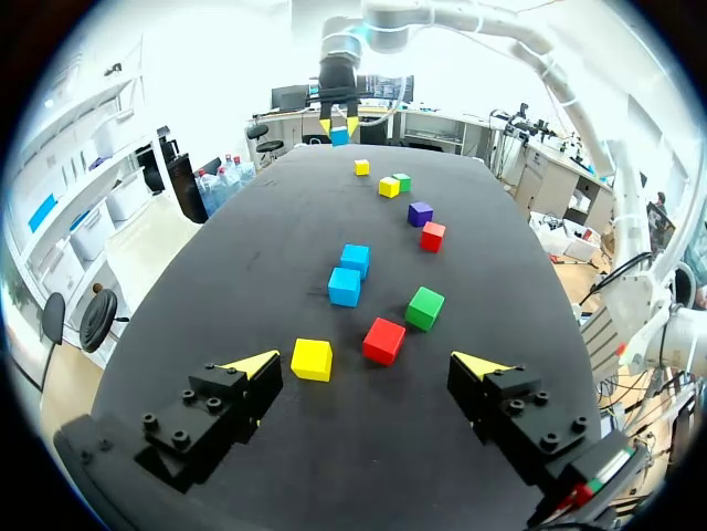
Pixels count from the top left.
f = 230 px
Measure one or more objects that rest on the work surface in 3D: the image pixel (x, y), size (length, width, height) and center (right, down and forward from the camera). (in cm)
- yellow cube: [312, 360]; [3.3, 3.1, 3.0]; [-3.8, 9.0, 20.0] cm
- red cube: [384, 339]; [3.4, 3.2, 2.8]; [2.9, 7.6, 21.4] cm
- green cube: [423, 310]; [3.2, 3.1, 2.9]; [7.5, 4.9, 23.9] cm

